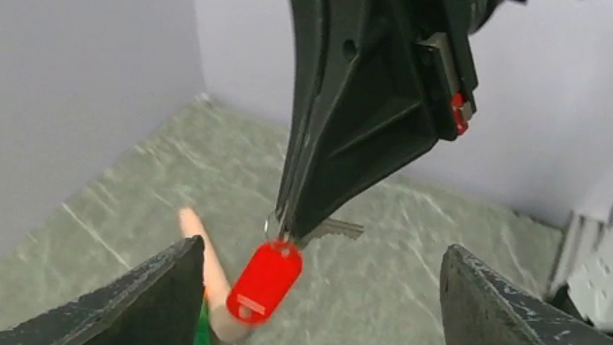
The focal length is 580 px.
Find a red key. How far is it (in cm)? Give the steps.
Pixel: (272, 269)
Opposite edges: (244, 268), (285, 294)
Apparent size = √((285 - 244)² + (294 - 268)²) = 49 px
Actual size ≈ 2.1 cm
Distance from the camera = focal length · actual size / apparent size = 580 · 2.1 / 49 = 24.9 cm
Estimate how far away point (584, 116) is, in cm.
82.0
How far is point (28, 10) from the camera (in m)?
0.727
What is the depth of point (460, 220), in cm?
91.0
